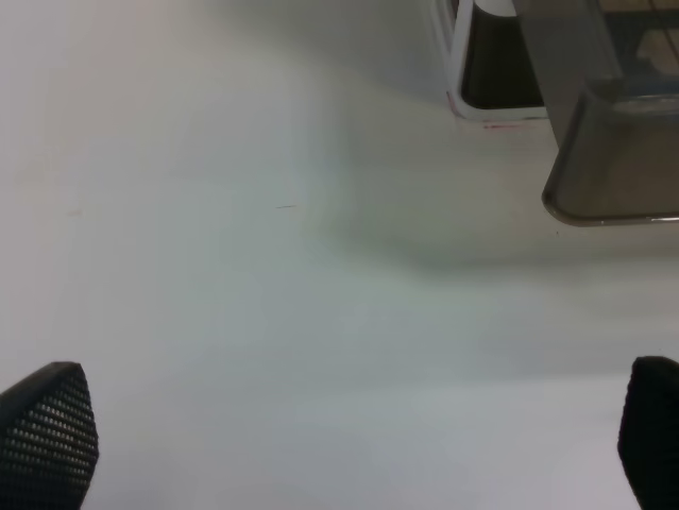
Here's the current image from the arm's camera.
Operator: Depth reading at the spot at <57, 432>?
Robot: About 10.8cm.
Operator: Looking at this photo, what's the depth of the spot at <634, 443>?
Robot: About 11.5cm.
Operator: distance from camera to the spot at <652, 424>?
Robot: About 10.9cm.
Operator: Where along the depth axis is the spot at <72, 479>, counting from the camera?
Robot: About 11.3cm.
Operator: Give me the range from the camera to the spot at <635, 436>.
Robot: About 11.5cm.
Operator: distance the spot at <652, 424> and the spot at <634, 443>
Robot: About 0.8cm.
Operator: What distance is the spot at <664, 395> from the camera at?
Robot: About 10.5cm.
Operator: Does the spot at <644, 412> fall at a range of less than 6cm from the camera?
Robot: No.
